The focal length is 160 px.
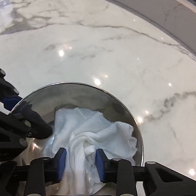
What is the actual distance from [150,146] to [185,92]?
14.2cm

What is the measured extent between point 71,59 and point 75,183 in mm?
213

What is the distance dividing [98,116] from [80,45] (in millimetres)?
190

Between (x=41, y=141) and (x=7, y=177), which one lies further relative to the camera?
(x=41, y=141)

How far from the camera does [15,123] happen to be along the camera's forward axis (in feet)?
0.35

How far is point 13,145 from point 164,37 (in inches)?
16.11

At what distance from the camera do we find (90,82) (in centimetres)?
25.1

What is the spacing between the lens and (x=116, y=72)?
271 mm

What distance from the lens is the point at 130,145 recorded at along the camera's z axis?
0.13 metres

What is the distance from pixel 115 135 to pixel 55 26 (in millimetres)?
290

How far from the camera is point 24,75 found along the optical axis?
0.24m

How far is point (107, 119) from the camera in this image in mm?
152

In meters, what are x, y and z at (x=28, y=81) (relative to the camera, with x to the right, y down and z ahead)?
(-0.109, -0.027, 0.234)

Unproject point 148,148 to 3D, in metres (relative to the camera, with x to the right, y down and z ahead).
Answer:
(0.072, 0.068, 0.208)

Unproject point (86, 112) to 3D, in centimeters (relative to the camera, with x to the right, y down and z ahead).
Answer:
(-1.1, 1.4, 15.8)

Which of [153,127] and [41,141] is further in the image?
[153,127]

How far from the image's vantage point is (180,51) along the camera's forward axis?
0.35 metres

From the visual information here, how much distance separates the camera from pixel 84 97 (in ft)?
0.52

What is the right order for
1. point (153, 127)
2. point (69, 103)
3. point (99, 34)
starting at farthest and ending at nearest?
1. point (99, 34)
2. point (153, 127)
3. point (69, 103)

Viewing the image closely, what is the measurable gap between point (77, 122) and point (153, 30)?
1.145 feet

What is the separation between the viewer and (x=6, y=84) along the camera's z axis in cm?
13.6

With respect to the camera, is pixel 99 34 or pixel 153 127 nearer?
pixel 153 127

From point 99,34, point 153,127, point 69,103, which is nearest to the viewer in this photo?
point 69,103
